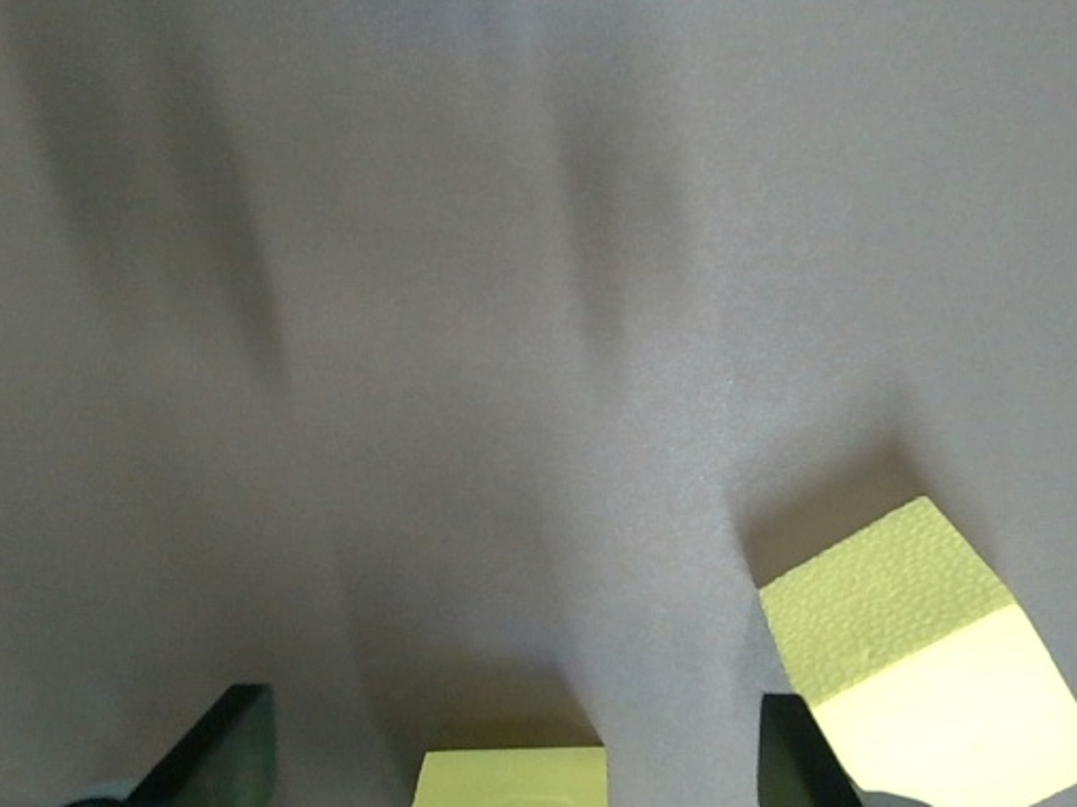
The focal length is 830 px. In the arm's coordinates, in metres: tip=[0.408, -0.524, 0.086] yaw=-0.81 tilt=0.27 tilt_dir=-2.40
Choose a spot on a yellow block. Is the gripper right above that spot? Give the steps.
Yellow block: at (943, 705)
Where the gripper would land: (537, 515)
Error right in the image ≈ 0.105 m
Error up in the image ≈ -0.029 m
Image right, in the arm's axes = (cos(yaw), sin(yaw)) = (cos(-0.81), sin(-0.81)) = (0.689, -0.724)
Image up, in the arm's axes = (-sin(yaw), cos(yaw)) = (0.724, 0.689)
Move = error right × image right + error up × image up = 0.105 × (0.689, -0.724) + (-0.029) × (0.724, 0.689) = (0.051, -0.096) m
New position = tip + move = (0.408, -0.524) + (0.051, -0.096) = (0.459, -0.620) m
Length of the move = √(0.051² + (-0.096)²) = 0.109 m
Lined up (within 0.02 m)? 0.109 ≥ 0.02, so no
